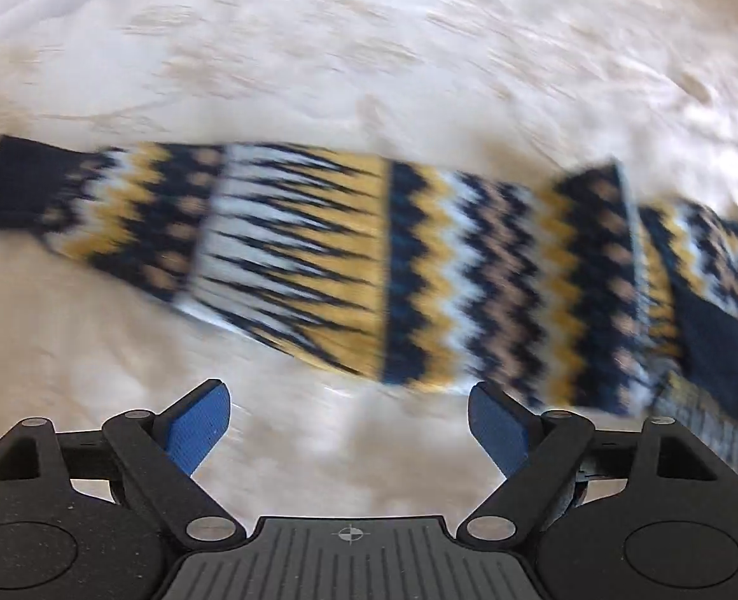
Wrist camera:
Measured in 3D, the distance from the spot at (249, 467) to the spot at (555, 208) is 7.8 inches.
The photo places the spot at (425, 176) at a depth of 10.3 inches.
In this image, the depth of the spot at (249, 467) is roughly 7.0 inches.
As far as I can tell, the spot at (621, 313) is 8.0 inches from the camera.
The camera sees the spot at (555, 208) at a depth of 9.4 inches.
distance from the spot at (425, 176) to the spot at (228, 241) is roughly 4.6 inches
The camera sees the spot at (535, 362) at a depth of 8.5 inches.
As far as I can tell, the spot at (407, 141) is 11.1 inches from the camera.
